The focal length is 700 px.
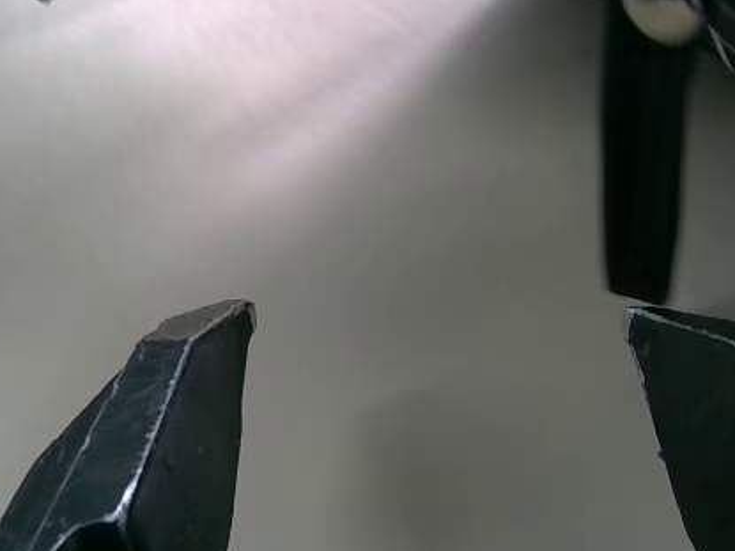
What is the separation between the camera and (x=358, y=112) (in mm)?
160

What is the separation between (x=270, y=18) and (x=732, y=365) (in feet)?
0.479

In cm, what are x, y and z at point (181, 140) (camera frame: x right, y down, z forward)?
(-4.5, -3.2, 16.8)

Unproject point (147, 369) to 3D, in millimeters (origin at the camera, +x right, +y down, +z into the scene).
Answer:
(-22, 10, 73)

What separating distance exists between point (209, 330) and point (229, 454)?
0.016 m

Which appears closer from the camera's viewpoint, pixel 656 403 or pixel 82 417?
pixel 82 417

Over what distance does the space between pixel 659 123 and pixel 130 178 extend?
12.5cm

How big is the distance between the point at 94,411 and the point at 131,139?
118mm

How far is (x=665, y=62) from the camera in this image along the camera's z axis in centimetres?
7.5

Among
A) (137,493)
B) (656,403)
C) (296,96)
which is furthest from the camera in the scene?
(296,96)

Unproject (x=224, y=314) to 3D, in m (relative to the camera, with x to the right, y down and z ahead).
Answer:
(-0.018, 0.005, 0.091)

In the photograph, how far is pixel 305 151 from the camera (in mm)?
158

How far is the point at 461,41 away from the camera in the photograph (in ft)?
0.533

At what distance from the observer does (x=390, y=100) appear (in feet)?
0.522

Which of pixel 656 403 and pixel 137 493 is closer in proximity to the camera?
pixel 137 493

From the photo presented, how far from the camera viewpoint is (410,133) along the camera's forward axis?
0.501ft

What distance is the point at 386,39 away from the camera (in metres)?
0.169

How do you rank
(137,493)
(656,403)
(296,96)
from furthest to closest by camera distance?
(296,96) > (656,403) > (137,493)

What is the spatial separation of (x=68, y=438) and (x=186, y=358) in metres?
0.014

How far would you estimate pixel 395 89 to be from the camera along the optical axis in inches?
6.31

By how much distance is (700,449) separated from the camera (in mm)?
83

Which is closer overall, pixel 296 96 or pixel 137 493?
pixel 137 493
